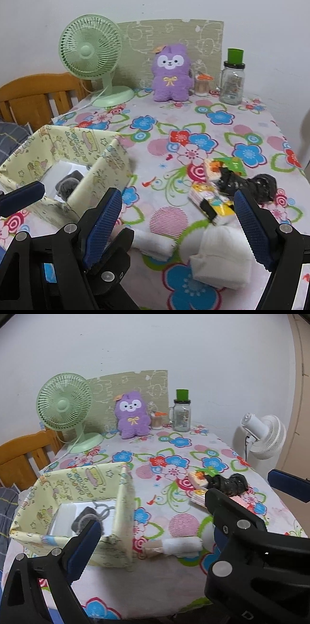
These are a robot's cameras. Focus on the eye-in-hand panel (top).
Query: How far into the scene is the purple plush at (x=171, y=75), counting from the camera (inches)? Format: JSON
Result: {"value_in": 23}
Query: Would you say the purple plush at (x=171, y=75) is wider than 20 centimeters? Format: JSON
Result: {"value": false}
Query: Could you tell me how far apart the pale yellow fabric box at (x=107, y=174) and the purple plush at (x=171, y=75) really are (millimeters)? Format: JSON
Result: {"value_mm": 438}
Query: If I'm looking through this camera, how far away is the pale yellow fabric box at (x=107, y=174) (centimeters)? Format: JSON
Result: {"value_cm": 25}
